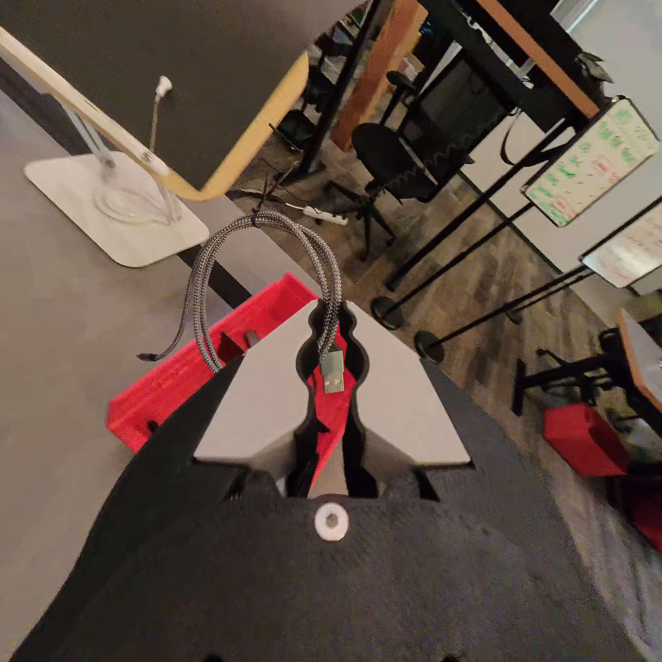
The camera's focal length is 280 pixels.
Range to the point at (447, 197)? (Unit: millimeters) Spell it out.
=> three thousand two hundred forty-two millimetres
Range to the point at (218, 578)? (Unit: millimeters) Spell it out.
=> forty-three millimetres
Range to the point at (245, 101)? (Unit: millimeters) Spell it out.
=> three hundred twenty-six millimetres
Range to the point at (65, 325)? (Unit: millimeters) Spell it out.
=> three hundred fifty-six millimetres
